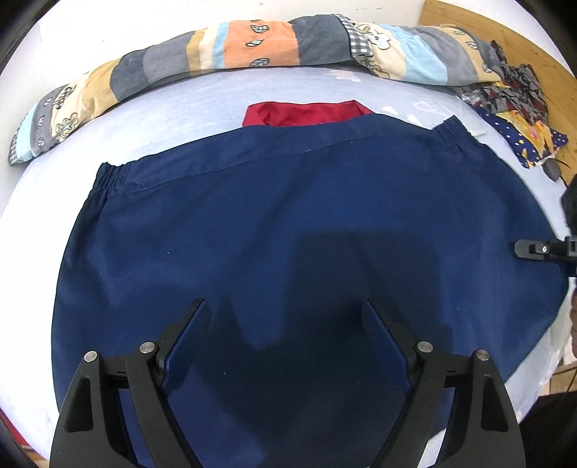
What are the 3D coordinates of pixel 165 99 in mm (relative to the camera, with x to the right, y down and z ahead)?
(-266, -311, 361)

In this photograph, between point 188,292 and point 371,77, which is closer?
point 188,292

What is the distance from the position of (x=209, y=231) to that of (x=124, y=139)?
1.042 ft

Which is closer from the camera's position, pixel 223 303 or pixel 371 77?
pixel 223 303

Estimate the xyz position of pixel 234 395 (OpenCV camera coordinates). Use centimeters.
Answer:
(-3.1, 9.3, 10.8)

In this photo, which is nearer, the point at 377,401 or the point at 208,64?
the point at 377,401

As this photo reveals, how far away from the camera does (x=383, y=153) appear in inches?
7.50

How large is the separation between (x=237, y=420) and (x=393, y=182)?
21.6 cm

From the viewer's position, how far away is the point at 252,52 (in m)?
0.37

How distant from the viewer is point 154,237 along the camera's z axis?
0.543 ft

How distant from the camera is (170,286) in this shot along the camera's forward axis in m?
0.15

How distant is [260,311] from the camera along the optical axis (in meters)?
0.13

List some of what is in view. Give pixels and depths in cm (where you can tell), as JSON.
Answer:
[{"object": "pale blue bed sheet", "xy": [172, 108], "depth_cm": 32.9}, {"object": "rolled patchwork quilt", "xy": [251, 47]}, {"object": "red garment", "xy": [306, 112], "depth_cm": 24.9}, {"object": "large navy garment", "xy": [288, 216], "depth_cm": 16.6}]

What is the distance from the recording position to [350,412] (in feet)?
0.33

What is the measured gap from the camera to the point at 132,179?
7.69 inches

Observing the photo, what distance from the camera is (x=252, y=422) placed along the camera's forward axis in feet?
0.32

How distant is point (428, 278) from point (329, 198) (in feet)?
0.32

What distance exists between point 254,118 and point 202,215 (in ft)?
0.46
